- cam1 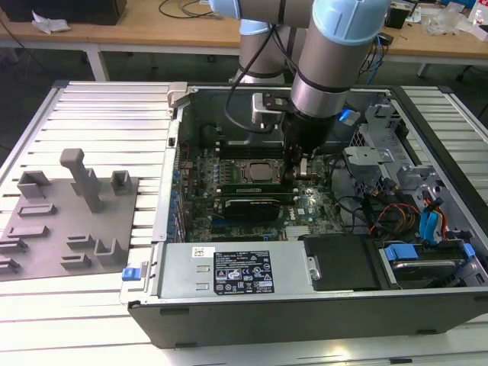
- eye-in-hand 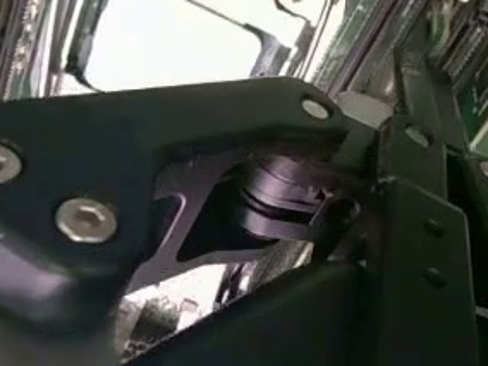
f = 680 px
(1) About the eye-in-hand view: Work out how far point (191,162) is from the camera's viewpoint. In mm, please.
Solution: 94 mm
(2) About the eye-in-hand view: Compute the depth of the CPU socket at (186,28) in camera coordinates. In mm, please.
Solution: 190 mm
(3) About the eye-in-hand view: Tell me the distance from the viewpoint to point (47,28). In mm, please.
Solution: 205 mm
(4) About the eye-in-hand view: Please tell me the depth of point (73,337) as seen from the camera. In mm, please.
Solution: 75 mm
